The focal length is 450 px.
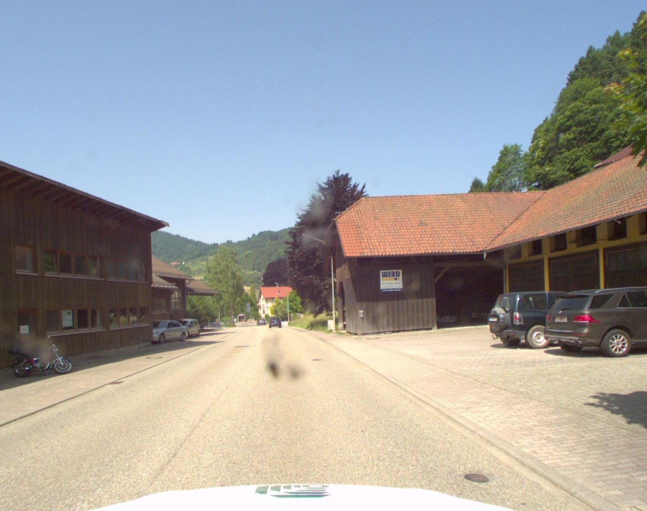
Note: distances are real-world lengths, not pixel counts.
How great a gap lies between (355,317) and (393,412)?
67.0ft

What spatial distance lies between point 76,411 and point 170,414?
7.05 feet

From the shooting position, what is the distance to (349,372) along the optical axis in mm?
11752

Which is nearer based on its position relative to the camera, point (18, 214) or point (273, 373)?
point (273, 373)

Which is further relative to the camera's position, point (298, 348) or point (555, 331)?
point (298, 348)

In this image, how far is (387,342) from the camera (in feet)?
70.1

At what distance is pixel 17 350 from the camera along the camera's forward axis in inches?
565

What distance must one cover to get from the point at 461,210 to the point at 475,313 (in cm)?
822

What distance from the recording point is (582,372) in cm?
881

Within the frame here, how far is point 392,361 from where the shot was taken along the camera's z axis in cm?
1360

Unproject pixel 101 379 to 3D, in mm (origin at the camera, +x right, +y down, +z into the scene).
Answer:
(-6129, 3360, 11681)

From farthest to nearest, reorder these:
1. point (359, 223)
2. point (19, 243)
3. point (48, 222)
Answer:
point (359, 223), point (48, 222), point (19, 243)

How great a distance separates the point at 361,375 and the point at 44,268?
44.9ft

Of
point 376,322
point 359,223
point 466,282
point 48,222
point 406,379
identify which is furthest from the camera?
point 466,282

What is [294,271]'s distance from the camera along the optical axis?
42.0m

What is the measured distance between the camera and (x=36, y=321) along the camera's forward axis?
54.2 ft

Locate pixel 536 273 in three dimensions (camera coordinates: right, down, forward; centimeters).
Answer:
(1111, 105, 2498)

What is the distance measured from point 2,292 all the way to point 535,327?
1802 centimetres

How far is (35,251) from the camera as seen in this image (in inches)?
662

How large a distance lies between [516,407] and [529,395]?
82 cm

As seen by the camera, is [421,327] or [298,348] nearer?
[298,348]

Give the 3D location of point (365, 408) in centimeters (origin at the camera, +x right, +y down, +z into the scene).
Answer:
(66, 246, 719)

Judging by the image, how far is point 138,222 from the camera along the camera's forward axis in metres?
24.0
